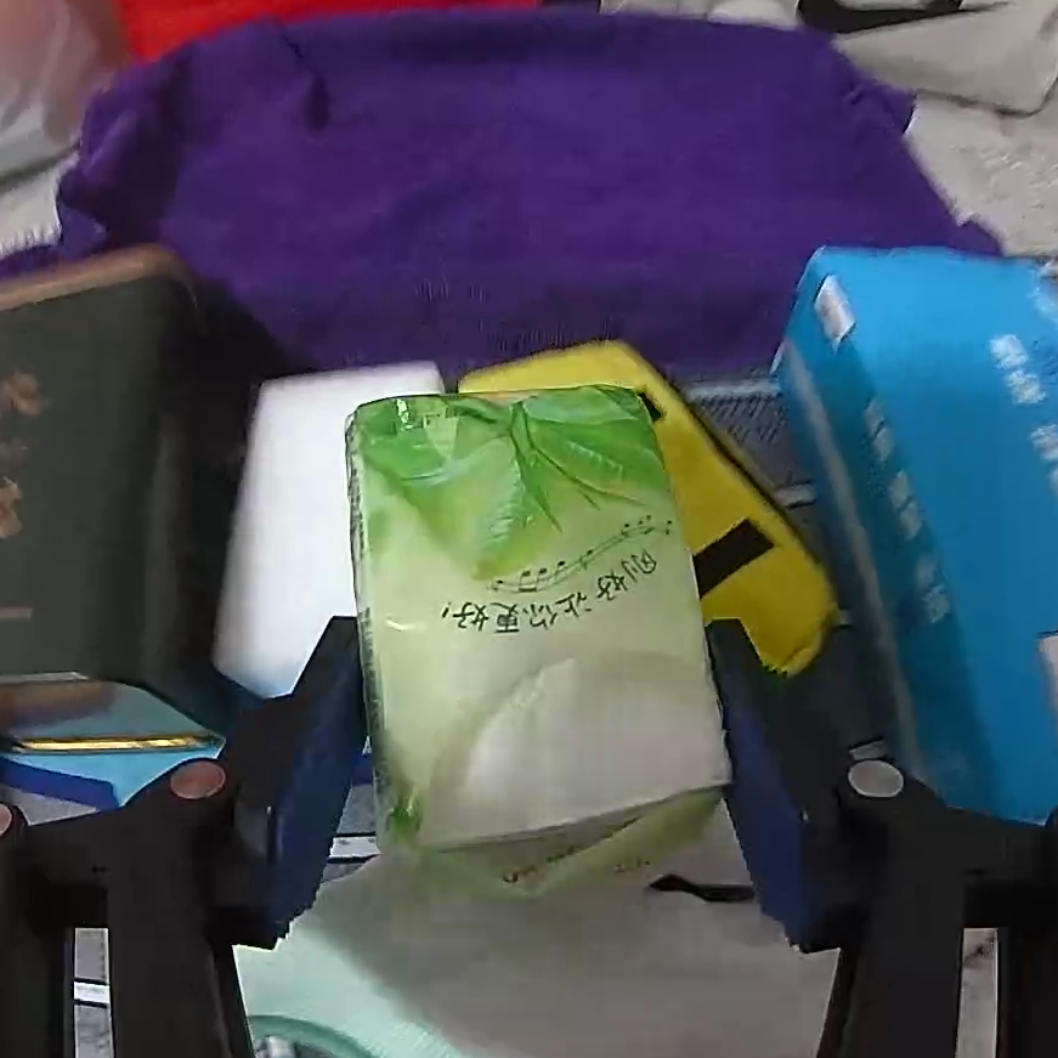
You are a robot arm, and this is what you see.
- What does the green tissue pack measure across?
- ~50 mm
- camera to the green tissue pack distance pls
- ~106 mm
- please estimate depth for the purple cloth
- ~285 mm
